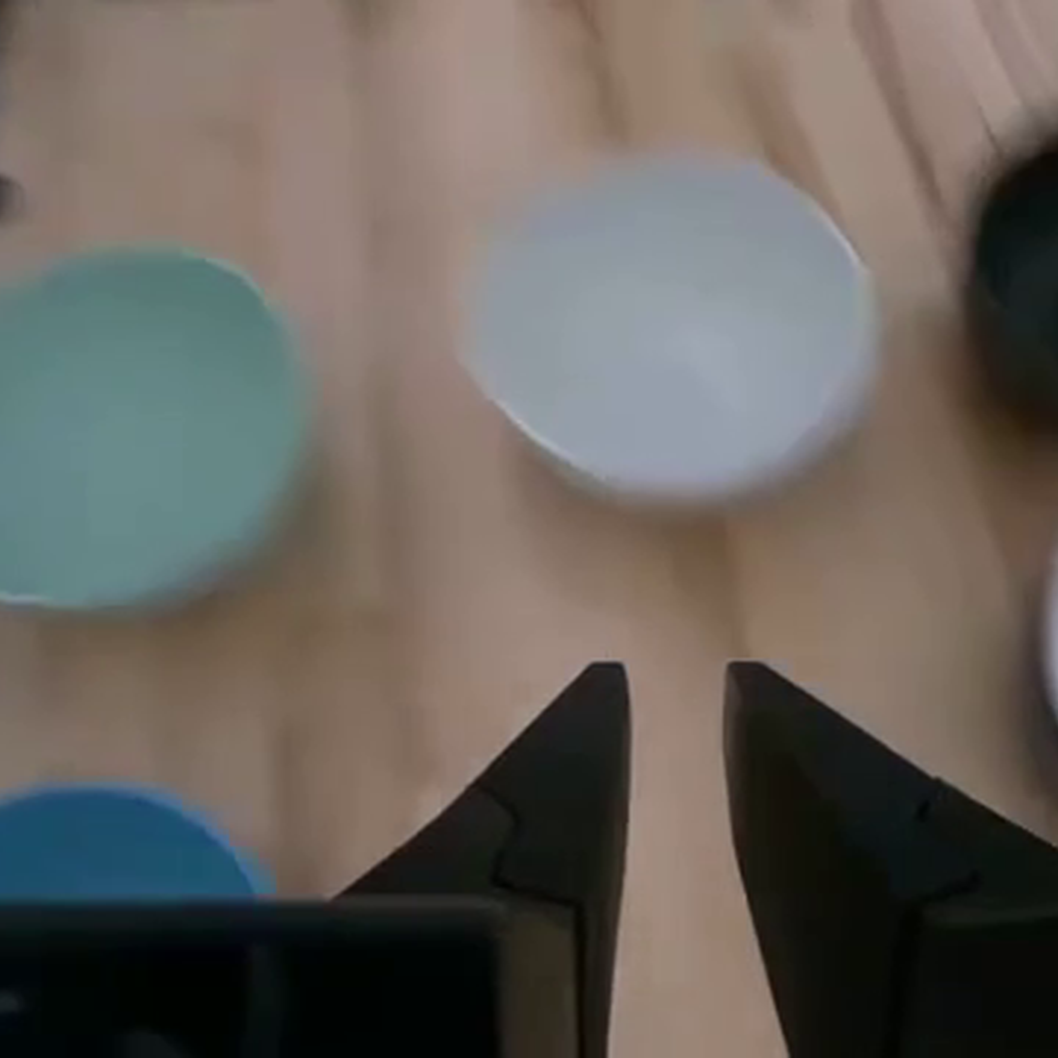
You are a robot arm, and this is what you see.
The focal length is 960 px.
**From this photo, how wide is the white bowl at (674, 336)? Roughly is fine. Reply in plain English.**
roughly 147 mm

**Estimate the real-world distance between the white bowl at (674, 336) and the pale mint green bowl at (86, 439). Roughly is fine. Reply in plain English.**
The distance is about 249 mm.

